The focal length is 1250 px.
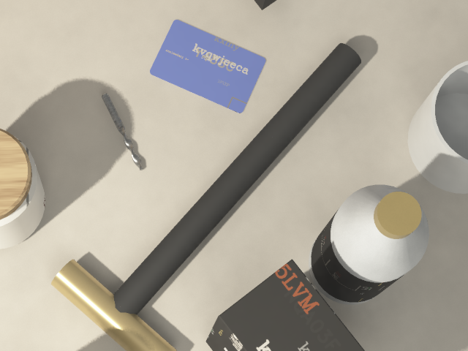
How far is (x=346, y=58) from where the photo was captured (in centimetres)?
104.1

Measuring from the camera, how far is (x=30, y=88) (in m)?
1.041

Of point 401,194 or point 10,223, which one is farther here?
point 10,223

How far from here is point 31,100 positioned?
1039mm

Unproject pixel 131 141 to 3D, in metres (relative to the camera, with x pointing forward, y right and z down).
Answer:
(1.033, -0.085, -0.028)

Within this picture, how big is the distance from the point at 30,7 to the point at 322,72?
0.833 ft

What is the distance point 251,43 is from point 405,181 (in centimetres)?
17.6

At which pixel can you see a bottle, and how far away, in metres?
(368,244), 0.861 metres

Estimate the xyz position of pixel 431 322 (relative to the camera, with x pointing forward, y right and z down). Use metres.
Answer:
(1.020, 0.161, 0.121)

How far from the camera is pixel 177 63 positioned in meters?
1.055

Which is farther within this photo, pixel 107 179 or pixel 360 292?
pixel 107 179

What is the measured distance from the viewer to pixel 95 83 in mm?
1046

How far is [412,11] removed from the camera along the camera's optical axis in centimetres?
108.3

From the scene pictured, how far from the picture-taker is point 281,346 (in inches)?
33.07

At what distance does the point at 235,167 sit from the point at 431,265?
18.2 centimetres

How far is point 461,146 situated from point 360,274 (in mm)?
216

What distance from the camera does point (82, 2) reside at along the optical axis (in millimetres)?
1062

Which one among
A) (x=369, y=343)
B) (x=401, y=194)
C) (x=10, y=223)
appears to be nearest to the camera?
(x=401, y=194)
